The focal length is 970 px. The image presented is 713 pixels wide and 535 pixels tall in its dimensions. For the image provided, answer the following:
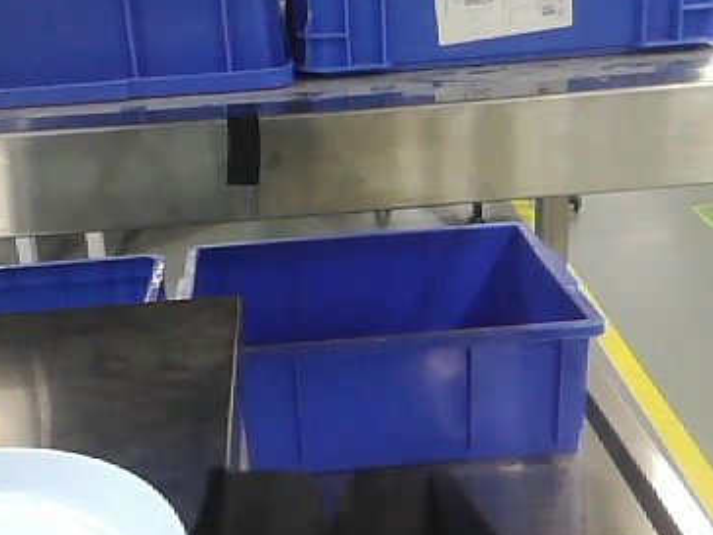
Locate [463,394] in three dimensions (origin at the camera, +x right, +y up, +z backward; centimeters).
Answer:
(11.9, -14.1, -109.3)

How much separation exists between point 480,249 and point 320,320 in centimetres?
24.7

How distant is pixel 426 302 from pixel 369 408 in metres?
0.332

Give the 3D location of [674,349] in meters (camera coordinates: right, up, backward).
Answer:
(0.741, -0.191, -2.320)

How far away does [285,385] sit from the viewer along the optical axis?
106.2 cm

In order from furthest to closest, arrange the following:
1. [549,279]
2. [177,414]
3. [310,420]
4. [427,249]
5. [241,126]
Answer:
[427,249] → [549,279] → [310,420] → [241,126] → [177,414]

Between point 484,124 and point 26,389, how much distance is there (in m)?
0.274

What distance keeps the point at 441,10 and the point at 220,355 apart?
1.120 feet

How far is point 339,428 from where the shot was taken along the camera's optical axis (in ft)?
3.586

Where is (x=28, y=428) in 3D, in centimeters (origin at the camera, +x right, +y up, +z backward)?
(-14.5, -7.1, -43.1)

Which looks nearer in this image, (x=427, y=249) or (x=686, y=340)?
(x=427, y=249)

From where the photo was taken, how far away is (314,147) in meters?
0.532

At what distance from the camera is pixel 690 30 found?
2.387 feet

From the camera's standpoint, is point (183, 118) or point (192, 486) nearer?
point (192, 486)

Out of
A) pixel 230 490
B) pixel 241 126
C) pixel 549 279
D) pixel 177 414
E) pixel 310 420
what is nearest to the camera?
pixel 230 490

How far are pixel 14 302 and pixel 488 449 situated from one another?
693 millimetres

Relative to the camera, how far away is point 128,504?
349mm

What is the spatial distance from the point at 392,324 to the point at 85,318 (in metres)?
0.880

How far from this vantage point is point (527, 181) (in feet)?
1.795

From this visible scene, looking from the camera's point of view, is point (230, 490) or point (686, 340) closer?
point (230, 490)

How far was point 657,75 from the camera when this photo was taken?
0.566 metres

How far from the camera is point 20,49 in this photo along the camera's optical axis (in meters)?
0.675

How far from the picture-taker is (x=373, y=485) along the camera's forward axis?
10.8cm
